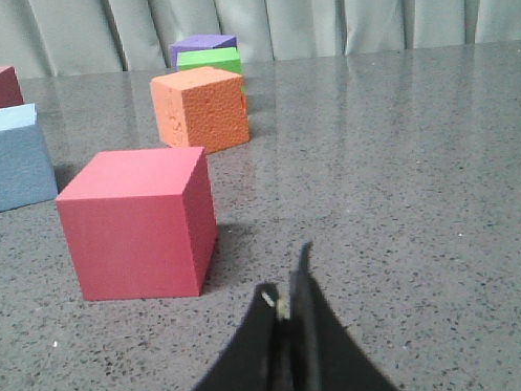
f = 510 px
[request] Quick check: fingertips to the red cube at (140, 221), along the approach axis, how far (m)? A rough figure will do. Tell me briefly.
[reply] 0.13 m forward.
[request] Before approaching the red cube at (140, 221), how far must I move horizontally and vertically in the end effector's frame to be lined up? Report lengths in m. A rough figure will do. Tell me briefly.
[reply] You'd move 0.07 m left and 0.04 m down.
